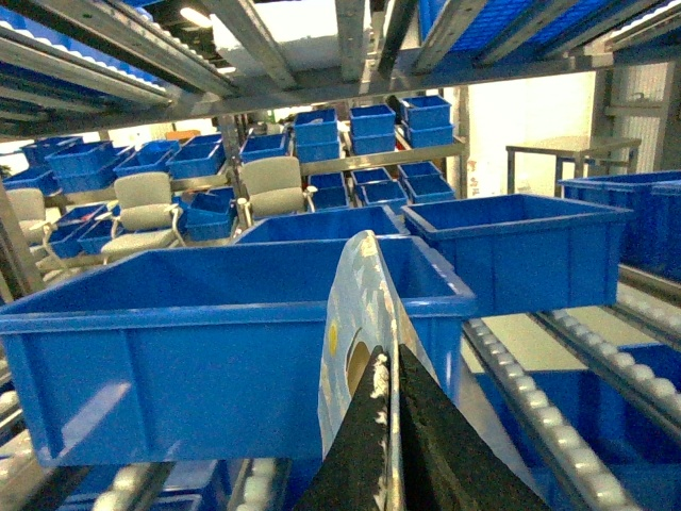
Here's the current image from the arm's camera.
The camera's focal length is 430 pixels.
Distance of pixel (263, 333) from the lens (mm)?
395 millimetres
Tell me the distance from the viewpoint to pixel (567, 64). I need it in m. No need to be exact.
1.01 metres
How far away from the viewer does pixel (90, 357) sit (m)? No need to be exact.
0.41 metres
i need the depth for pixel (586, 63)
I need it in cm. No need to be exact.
100 centimetres
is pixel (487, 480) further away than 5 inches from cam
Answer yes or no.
no
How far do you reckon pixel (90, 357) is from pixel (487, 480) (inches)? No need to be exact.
18 inches
